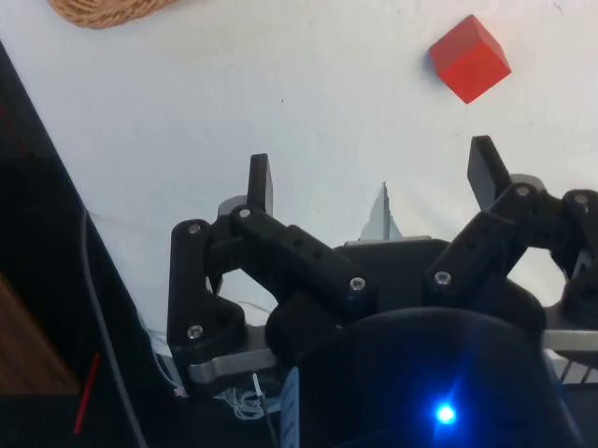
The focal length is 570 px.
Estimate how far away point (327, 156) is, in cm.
66.1
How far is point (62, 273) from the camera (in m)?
1.42
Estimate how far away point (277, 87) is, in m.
0.59
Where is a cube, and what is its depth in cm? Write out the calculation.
Location: (468, 56)
Edges: (447, 34), (491, 87)
Apparent size = √((491 − 447)² + (87 − 34)²) = 69 px
Actual size ≈ 6.6 cm
Depth = focal length × actual size ÷ apparent size = 570 × 6.6 ÷ 69 = 54.5 cm
